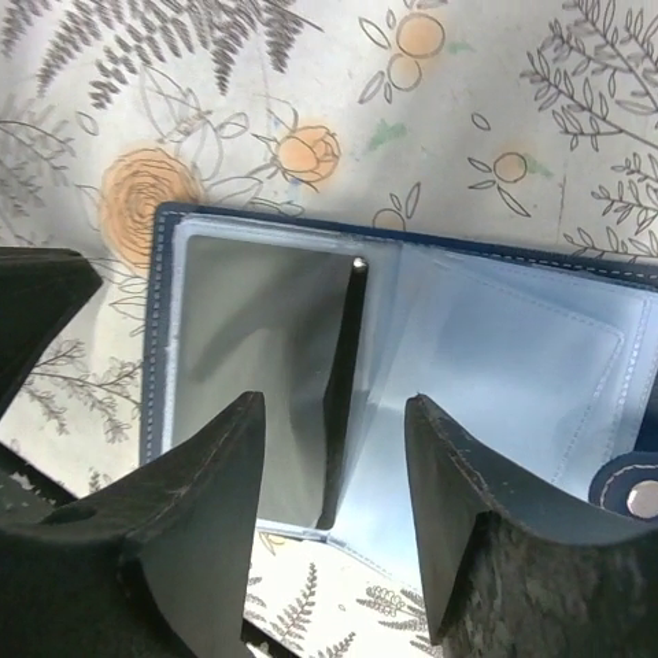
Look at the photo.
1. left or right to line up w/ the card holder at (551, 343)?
right
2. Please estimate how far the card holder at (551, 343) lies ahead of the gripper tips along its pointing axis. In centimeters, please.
2.0 cm
